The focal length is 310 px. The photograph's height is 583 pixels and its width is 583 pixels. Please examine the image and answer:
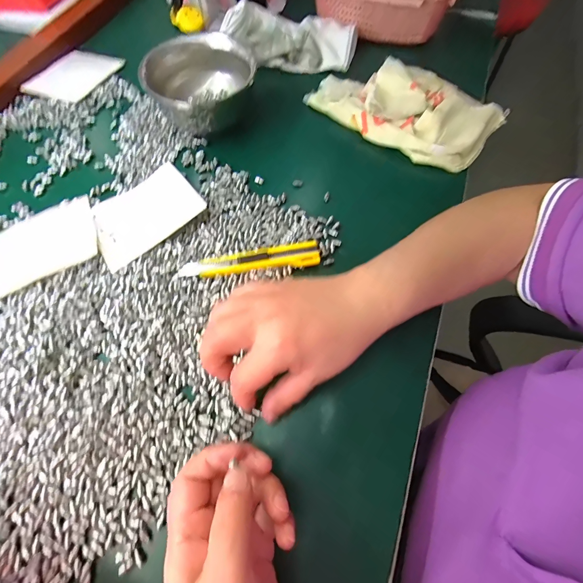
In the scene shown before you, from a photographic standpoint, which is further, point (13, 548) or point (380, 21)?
point (380, 21)

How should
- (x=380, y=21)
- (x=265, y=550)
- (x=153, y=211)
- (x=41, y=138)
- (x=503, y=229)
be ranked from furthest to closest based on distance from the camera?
(x=380, y=21) → (x=41, y=138) → (x=153, y=211) → (x=503, y=229) → (x=265, y=550)

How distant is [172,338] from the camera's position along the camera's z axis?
10.35 inches

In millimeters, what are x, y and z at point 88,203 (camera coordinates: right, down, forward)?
(-219, -95, 334)

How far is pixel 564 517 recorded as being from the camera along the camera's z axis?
17.5 centimetres

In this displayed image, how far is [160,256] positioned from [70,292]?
0.085 metres

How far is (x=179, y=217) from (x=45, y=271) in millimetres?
137

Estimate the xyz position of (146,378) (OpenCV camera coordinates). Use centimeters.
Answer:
(-11.9, 7.1, 25.3)

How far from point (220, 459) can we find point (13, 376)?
0.192 meters

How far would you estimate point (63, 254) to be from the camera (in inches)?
12.03

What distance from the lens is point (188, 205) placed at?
315mm

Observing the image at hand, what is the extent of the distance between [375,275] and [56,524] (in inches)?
11.26

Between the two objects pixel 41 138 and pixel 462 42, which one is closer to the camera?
pixel 41 138

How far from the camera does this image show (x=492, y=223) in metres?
0.274

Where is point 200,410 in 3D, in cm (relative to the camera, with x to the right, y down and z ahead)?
(-7.3, 9.5, 24.7)

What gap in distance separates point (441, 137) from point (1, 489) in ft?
1.653

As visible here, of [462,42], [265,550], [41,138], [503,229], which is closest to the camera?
[265,550]

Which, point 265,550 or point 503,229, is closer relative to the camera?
point 265,550

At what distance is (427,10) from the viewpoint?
1.332 feet

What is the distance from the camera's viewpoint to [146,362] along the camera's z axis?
258 millimetres

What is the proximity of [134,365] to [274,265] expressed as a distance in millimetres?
150

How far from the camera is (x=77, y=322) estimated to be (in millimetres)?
274

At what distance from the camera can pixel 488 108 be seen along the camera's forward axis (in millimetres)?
348
